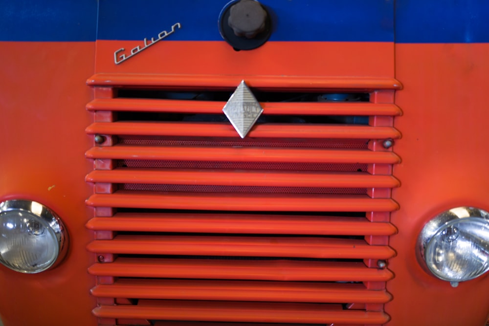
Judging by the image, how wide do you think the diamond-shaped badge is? 0.09 metres
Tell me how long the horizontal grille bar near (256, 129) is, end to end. 0.70 metres
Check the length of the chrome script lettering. 0.17 metres
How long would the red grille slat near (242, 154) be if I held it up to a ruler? 0.70 metres
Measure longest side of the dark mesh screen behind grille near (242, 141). 0.58 metres
